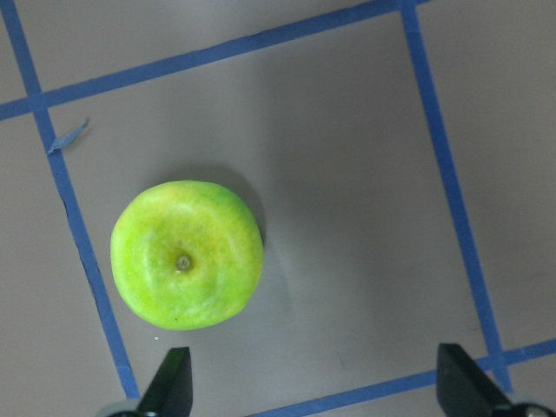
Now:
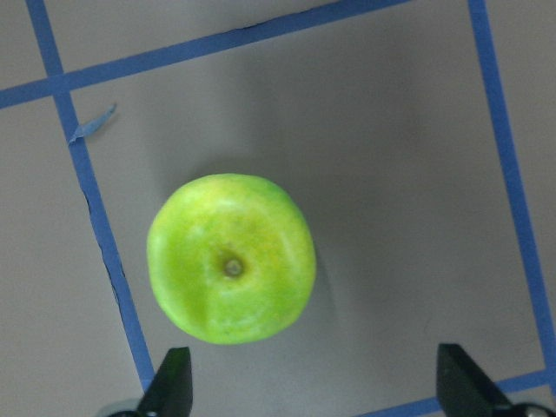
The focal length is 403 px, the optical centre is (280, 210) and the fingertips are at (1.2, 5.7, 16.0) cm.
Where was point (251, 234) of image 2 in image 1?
[198, 234]
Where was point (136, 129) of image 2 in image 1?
[107, 141]
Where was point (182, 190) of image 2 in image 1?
[141, 196]
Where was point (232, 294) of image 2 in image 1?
[181, 286]
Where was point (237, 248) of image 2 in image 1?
[186, 246]
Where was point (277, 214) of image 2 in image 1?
[223, 216]
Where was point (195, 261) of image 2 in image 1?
[149, 258]
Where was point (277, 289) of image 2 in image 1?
[221, 282]
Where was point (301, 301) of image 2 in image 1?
[245, 292]
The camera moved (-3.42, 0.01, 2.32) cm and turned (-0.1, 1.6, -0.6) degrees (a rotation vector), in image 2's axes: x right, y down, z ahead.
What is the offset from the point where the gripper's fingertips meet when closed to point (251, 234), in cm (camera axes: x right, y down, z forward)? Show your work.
In image 1: (198, 234)
Lens distortion: small
With the camera's turn undone = (198, 234) rotated by (0.1, -1.6, 0.6) degrees = (186, 233)
Disparity in x = 186 - 251 = -65 px
Pixels from centre = 186 - 280 = -94 px
Depth = (focal length · move right - pixels from centre · move ahead) / disparity = (403 · (-3.42) - (-94) · 2.32) / (-65) = (-1378.26 - (-218.08)) / (-65) = -1160.18 / (-65) = 17.8 cm
Right of the camera = (x - centre x) · depth / focal length = (251 - 280) · 17.8 / 403 = -1.3 cm
Down from the camera = (y - centre y) · depth / focal length = (234 - 210) · 17.8 / 403 = 1.1 cm
Offset = (right, down, depth) - fingertips = (-1.3, 1.1, 17.8) - (1.2, 5.7, 16.0) = (-2.5, -4.6, 1.8) cm
If I closed now, would that point be between the fingertips? no
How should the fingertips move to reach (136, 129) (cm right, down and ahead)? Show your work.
In image 1: (107, 141)
Lens distortion: small
With the camera's turn undone = (107, 141) rotated by (0.1, -1.6, 0.6) degrees = (94, 138)
Disparity in x = 94 - 136 = -42 px
Pixels from centre = 94 - 280 = -186 px
Depth = (focal length · move right - pixels from centre · move ahead) / disparity = (403 · (-3.42) - (-186) · 2.32) / (-42) = (-1378.26 - (-431.52)) / (-42) = -946.74 / (-42) = 22.5 cm
Right of the camera = (x - centre x) · depth / focal length = (136 - 280) · 22.5 / 403 = -8.0 cm
Down from the camera = (y - centre y) · depth / focal length = (129 - 210) · 22.5 / 403 = -4.5 cm
Offset = (right, down, depth) - fingertips = (-8.0, -4.5, 22.5) - (1.2, 5.7, 16.0) = (-9.2, -10.2, 6.5) cm
If I closed now, would that point be between the fingertips? no
